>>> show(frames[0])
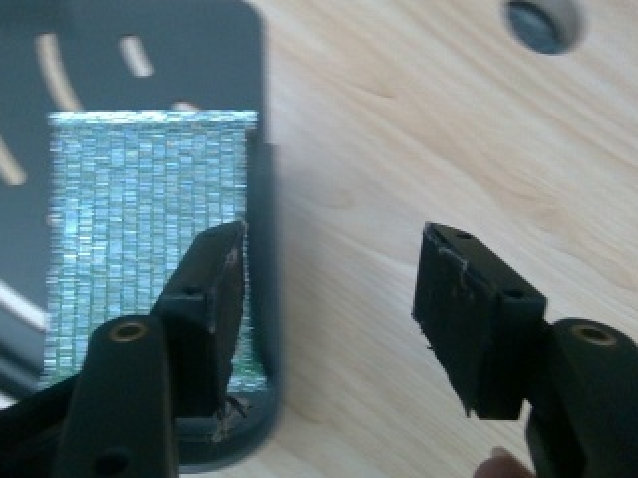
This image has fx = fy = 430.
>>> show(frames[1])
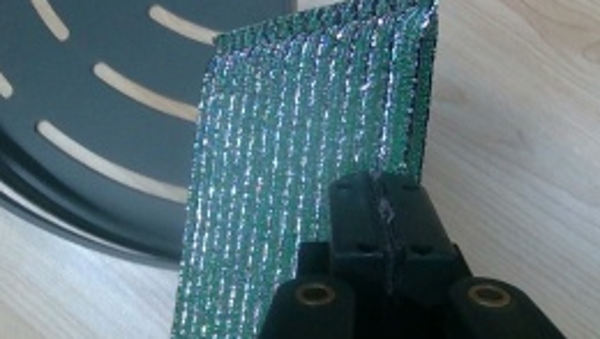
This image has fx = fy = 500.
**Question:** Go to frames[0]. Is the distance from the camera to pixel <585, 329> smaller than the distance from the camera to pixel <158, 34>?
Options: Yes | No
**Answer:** Yes

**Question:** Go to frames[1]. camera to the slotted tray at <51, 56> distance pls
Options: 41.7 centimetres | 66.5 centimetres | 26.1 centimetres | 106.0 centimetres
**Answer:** 26.1 centimetres

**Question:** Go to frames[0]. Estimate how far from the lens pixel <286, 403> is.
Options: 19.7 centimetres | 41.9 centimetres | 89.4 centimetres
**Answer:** 19.7 centimetres

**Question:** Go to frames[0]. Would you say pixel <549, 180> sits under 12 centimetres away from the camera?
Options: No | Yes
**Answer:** No

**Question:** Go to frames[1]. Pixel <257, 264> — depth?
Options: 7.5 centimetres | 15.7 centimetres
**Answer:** 15.7 centimetres

